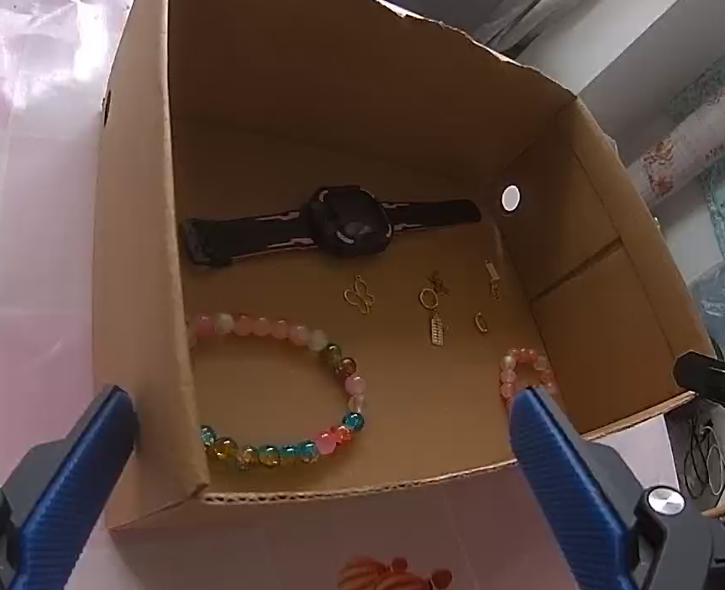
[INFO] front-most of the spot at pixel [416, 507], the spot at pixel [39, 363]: the spot at pixel [39, 363]
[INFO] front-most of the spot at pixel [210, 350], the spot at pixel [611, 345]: the spot at pixel [210, 350]
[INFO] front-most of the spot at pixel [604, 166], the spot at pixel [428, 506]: the spot at pixel [428, 506]
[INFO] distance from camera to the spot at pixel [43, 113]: 0.213 metres
